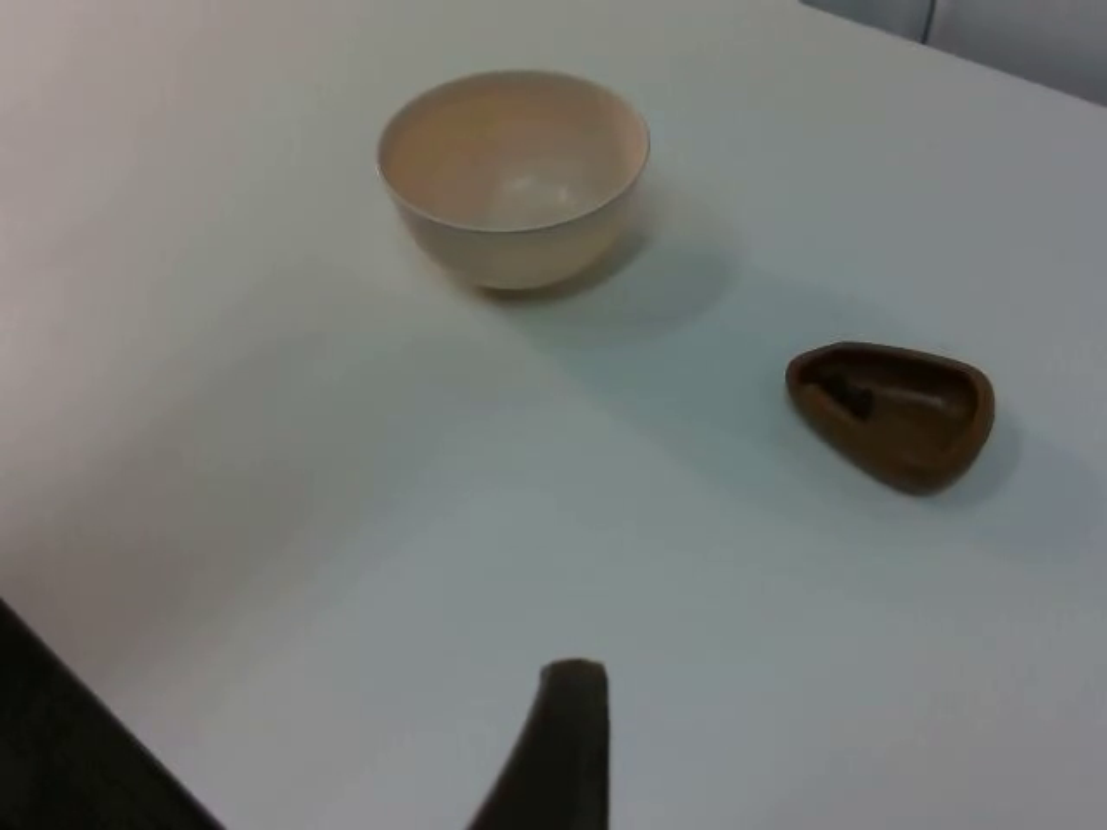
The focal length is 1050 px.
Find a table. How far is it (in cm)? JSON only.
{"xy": [208, 657], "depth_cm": 43.9}
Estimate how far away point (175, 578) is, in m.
0.465
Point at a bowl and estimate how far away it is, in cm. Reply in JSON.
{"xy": [514, 173], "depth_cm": 63.0}
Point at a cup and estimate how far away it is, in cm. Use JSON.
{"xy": [891, 414], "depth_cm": 50.9}
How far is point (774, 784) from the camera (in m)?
0.398
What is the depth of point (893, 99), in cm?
70.6
